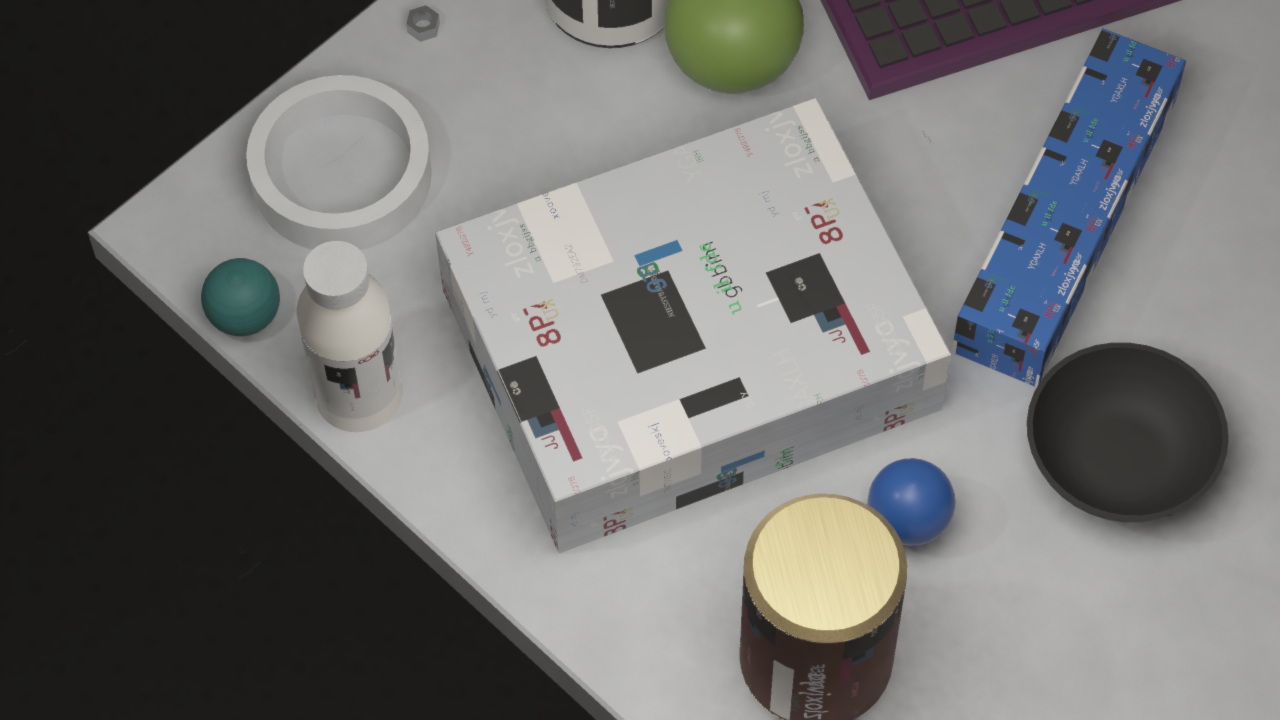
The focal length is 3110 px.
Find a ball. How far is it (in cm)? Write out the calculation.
Location: (240, 297)
Endpoints: (213, 270), (267, 324)
Size in the image = sqrt((267 - 213)^2 + (324 - 270)^2) = 76 px
Actual size: about 3.9 cm
Distance = focal length * actual size / size in the image = 3110 * 3.9 / 76 = 159.6 cm
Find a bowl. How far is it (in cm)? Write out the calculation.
Location: (1127, 432)
Endpoints: (1042, 474), (1212, 389)
Size in the image = sqrt((1212 - 1042)^2 + (474 - 389)^2) = 190 px
Actual size: about 9.5 cm
Distance = focal length * actual size / size in the image = 3110 * 9.5 / 190 = 155.5 cm
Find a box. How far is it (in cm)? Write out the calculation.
Location: (691, 323)
Endpoints: (489, 395), (893, 244)
Size in the image = sqrt((893 - 489)^2 + (395 - 244)^2) = 431 px
Actual size: about 21.3 cm
Distance = focal length * actual size / size in the image = 3110 * 21.3 / 431 = 153.7 cm
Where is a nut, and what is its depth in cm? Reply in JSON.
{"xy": [420, 16], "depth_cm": 167.8}
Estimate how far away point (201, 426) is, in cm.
247.4
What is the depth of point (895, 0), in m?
1.668
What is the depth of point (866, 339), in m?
1.517
